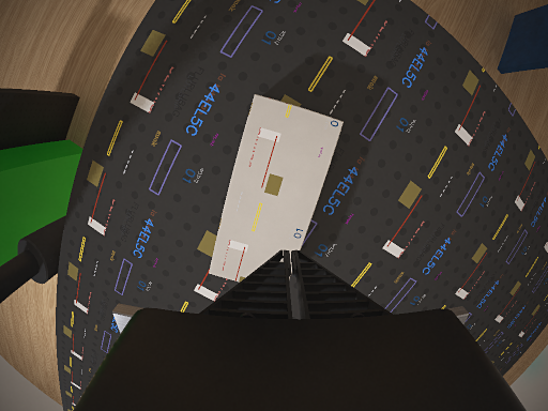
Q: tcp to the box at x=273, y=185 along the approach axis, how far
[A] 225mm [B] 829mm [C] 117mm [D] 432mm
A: [C] 117mm
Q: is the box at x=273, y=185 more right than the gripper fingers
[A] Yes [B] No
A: [B] No
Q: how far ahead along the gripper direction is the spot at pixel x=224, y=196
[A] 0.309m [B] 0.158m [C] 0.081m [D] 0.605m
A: [B] 0.158m
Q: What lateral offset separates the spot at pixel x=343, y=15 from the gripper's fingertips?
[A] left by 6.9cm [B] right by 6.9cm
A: [B] right by 6.9cm
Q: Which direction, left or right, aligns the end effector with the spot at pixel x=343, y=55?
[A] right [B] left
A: [A] right
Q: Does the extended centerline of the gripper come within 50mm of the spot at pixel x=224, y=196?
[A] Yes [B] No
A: [B] No
